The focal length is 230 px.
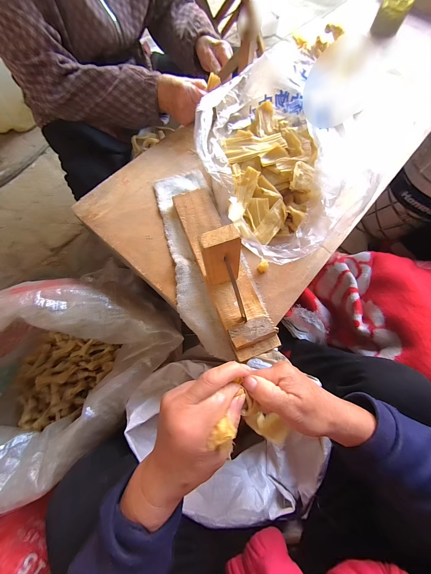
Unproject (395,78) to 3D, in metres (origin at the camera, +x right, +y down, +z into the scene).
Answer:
(0.411, -0.477, 0.519)

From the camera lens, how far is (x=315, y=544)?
1.185 feet

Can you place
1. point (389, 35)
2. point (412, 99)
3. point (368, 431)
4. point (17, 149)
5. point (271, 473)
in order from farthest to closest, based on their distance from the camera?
point (17, 149) → point (389, 35) → point (412, 99) → point (271, 473) → point (368, 431)

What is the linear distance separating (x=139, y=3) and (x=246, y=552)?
38.34 inches

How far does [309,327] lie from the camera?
66.0 cm

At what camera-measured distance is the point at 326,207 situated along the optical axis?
0.296m

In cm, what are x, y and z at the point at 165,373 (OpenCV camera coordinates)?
(-9.6, 16.4, 43.1)

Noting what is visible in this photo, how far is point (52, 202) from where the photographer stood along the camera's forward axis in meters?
0.986

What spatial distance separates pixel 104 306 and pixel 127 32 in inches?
23.20

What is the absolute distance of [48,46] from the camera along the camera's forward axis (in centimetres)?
40.5

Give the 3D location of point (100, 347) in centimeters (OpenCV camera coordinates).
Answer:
(-29.9, 15.7, 58.9)

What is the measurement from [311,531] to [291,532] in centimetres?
4.1

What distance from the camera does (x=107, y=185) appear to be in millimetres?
418

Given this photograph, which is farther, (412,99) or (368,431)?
(412,99)

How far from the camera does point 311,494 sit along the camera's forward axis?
369 millimetres

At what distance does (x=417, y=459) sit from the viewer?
22.6cm

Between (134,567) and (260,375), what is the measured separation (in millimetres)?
192

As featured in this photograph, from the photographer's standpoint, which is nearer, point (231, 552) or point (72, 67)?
point (231, 552)

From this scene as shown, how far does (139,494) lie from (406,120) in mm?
763

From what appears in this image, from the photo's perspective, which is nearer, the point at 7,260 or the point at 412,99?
the point at 412,99

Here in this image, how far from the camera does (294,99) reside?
37.8 cm

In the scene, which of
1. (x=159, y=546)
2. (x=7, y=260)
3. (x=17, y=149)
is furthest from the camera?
(x=17, y=149)

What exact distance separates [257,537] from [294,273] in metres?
0.343
